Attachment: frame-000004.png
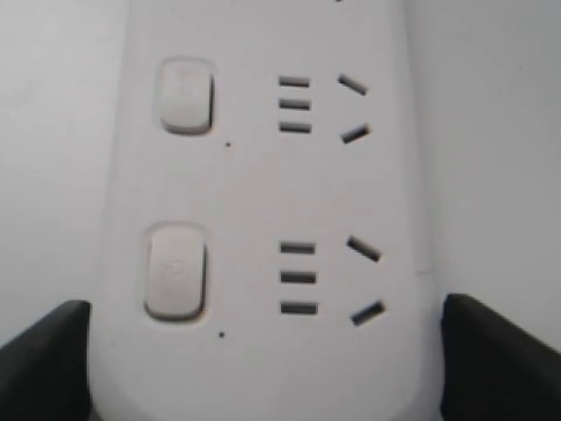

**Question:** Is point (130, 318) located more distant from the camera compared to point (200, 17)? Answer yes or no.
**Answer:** no

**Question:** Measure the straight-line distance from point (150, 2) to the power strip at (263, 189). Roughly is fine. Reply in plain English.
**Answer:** It's about 5 cm.

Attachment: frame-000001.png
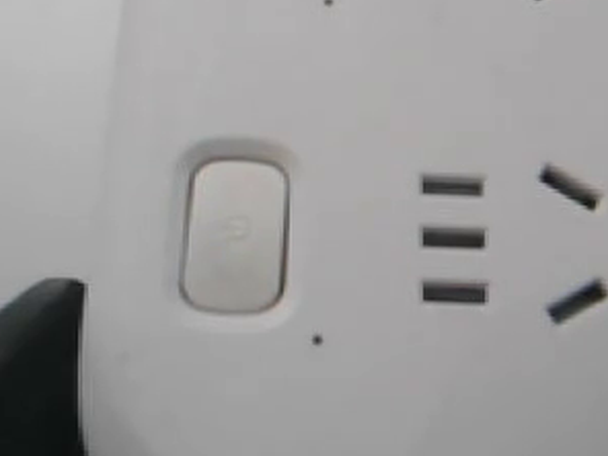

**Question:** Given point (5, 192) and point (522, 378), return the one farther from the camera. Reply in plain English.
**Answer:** The farther one is point (5, 192).

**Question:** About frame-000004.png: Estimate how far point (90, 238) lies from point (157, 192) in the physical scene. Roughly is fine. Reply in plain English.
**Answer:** It's about 3 cm.

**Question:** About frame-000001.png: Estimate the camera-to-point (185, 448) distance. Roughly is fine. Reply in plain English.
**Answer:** Its depth is about 11 cm.

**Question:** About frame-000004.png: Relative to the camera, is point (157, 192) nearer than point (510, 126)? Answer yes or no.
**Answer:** yes

